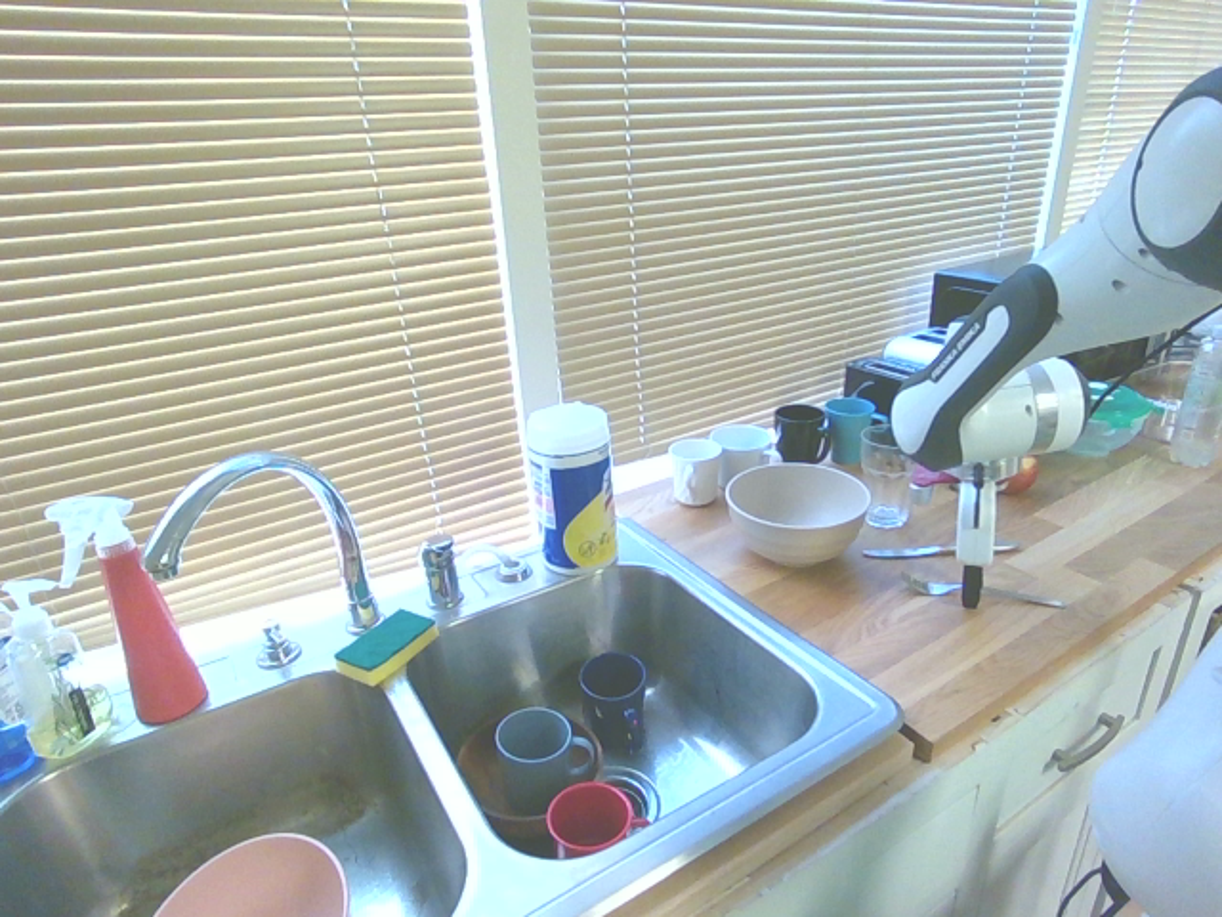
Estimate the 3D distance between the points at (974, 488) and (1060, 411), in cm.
12.0
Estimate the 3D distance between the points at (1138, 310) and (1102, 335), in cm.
3.3
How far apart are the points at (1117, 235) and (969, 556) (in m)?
0.40
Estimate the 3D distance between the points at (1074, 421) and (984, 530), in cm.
14.6
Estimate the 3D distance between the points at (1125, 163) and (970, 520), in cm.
39.7
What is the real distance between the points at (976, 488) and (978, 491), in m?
0.005
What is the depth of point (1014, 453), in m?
0.72
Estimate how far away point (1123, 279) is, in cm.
51.3
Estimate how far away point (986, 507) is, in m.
0.79
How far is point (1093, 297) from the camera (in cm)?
53.3
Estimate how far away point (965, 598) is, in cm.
89.3
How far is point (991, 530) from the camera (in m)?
0.79
